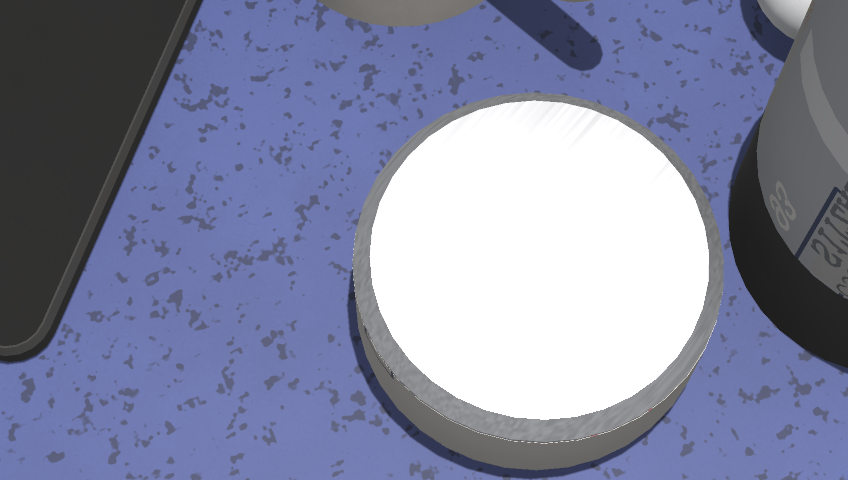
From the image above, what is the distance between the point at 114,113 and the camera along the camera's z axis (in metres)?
0.45

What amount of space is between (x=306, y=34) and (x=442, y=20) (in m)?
0.04

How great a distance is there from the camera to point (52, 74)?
0.45 meters

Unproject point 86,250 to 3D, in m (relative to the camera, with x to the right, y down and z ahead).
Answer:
(-0.082, 0.003, 0.436)

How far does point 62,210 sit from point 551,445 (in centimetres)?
13.4

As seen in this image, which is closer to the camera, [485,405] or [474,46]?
[485,405]

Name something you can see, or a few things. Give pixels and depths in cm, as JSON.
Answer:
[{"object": "can", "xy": [536, 279], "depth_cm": 40.2}]

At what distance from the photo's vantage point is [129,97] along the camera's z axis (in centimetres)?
44.7

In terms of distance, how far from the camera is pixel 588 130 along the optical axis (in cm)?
41.5

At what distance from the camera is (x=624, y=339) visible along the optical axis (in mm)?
397

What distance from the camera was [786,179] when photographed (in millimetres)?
384

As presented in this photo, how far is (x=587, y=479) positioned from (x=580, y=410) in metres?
0.04

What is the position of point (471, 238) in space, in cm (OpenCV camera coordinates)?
(1.1, 0.0, 40.6)

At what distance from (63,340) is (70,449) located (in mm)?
27

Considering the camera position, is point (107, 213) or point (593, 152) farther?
point (107, 213)

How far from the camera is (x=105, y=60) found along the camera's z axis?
0.45m

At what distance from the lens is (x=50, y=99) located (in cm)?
44.7

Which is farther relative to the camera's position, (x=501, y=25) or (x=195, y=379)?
(x=501, y=25)
